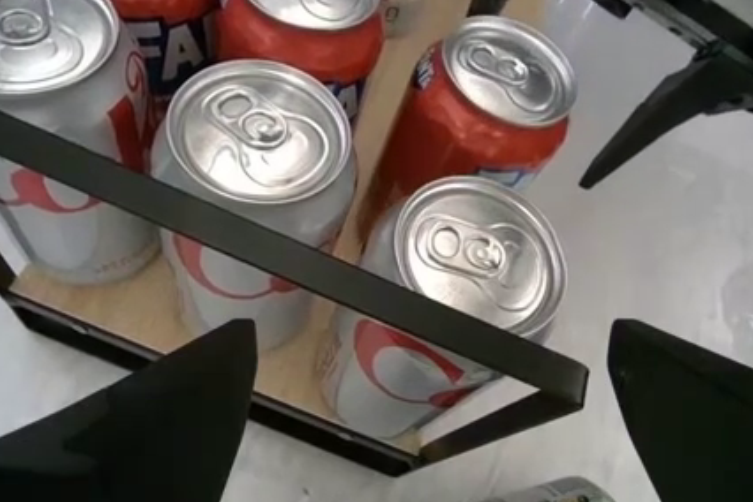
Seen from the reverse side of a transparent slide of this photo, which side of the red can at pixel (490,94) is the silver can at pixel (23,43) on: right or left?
right
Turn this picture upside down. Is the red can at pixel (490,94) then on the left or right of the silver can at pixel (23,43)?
left
